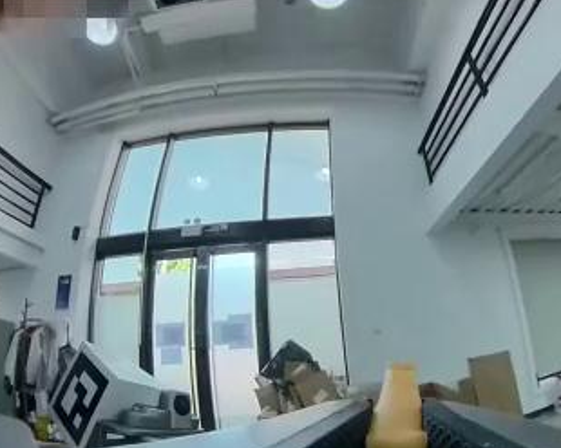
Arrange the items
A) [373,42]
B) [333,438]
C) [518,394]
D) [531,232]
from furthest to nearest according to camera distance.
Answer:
1. [373,42]
2. [531,232]
3. [518,394]
4. [333,438]

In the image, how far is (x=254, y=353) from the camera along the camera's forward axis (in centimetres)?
311.6

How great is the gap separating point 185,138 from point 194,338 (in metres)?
3.047

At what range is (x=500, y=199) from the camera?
8.589ft

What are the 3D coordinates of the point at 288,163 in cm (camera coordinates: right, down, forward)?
(9.5, -87.1, 409.2)

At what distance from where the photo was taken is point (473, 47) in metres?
1.965

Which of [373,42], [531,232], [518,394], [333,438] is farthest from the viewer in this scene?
[373,42]

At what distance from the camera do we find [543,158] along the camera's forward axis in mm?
1812

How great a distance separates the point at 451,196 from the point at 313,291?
195.4cm

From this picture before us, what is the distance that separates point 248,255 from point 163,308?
4.215 feet

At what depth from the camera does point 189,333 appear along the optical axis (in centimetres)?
336.2

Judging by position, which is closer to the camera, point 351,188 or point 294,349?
point 294,349

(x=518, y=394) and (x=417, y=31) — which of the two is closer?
(x=518, y=394)

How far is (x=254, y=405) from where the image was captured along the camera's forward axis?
2865 millimetres

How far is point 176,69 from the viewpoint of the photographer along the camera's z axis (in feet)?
14.575

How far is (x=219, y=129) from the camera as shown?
456.4 cm

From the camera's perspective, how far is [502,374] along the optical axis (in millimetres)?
2032

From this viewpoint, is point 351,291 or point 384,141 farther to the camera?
point 384,141

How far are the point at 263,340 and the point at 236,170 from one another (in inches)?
93.37

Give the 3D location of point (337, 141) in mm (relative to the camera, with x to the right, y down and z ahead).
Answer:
(757, -1195, 3898)

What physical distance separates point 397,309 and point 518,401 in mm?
1828

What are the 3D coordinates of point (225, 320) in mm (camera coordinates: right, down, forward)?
(-709, 1131, 3347)

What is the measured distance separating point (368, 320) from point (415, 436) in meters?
3.033
